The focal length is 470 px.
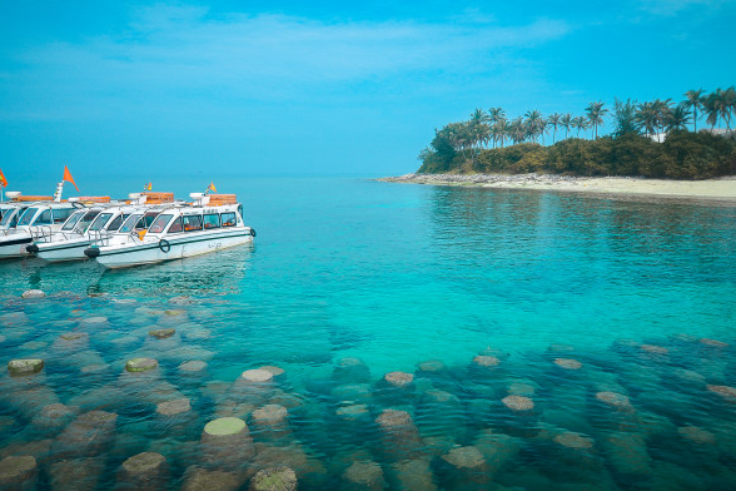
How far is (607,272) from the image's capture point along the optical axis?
22490 millimetres

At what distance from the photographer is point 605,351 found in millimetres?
12877

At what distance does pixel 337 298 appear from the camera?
61.7 feet

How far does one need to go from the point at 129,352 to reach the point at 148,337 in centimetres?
123

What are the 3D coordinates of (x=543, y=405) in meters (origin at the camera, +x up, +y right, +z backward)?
(-3.28, 3.61, -9.78)

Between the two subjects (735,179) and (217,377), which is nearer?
(217,377)

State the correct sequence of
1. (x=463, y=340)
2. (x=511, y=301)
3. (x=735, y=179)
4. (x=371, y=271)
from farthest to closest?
(x=735, y=179) → (x=371, y=271) → (x=511, y=301) → (x=463, y=340)

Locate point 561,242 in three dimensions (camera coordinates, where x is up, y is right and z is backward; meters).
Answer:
(0.21, 12.76, -31.27)

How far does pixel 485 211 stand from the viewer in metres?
54.8

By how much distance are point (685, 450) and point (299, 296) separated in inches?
542

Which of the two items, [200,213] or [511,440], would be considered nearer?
[511,440]

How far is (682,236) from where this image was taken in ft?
105

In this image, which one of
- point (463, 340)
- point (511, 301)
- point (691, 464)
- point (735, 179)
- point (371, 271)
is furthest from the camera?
point (735, 179)

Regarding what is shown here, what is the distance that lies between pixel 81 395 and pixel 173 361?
232cm

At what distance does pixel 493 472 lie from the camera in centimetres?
752

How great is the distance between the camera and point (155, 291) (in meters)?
19.6

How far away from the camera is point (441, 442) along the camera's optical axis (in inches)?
330

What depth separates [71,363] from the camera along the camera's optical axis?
11.7 meters

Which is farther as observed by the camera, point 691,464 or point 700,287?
point 700,287

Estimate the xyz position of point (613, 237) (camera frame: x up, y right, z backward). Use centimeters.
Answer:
(56, 1688, -3252)

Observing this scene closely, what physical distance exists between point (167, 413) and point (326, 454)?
346cm

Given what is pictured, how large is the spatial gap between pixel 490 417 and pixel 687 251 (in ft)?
78.3

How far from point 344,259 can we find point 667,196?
191ft
